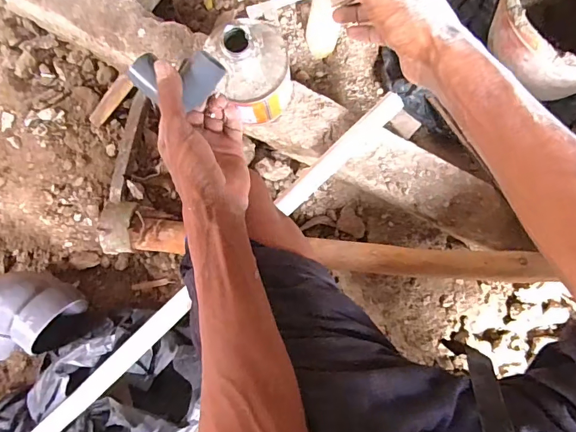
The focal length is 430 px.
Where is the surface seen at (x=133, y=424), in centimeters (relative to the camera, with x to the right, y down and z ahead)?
(-18.7, 25.2, 52.8)

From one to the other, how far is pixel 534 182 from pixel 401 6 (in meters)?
0.163

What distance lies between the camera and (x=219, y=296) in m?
0.349

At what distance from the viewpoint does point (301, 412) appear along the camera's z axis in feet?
1.094

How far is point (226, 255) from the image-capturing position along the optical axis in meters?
0.364

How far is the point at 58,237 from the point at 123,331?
19.9 centimetres

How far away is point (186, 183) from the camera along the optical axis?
1.207 feet

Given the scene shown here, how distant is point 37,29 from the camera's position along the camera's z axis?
687 millimetres

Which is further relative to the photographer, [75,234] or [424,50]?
[75,234]

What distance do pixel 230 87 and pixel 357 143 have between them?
18.1 cm

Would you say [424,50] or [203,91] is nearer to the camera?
[424,50]

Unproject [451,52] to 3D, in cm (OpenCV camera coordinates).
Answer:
(12.1, -12.1, 31.4)

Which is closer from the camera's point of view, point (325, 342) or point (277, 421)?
point (277, 421)

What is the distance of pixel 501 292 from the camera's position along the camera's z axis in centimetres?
59.4

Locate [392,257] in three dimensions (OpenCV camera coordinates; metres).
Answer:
(0.132, 0.052, 0.543)

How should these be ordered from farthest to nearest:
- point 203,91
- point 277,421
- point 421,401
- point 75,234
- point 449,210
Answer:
point 75,234
point 449,210
point 203,91
point 421,401
point 277,421

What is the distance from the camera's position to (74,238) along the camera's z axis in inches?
25.75

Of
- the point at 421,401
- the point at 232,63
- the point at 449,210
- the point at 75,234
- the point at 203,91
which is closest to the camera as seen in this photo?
the point at 421,401

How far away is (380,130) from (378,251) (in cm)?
15.9

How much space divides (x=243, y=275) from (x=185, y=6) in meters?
0.501

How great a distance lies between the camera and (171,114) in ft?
1.202

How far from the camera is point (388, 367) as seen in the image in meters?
0.368

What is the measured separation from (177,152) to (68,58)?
45.6cm
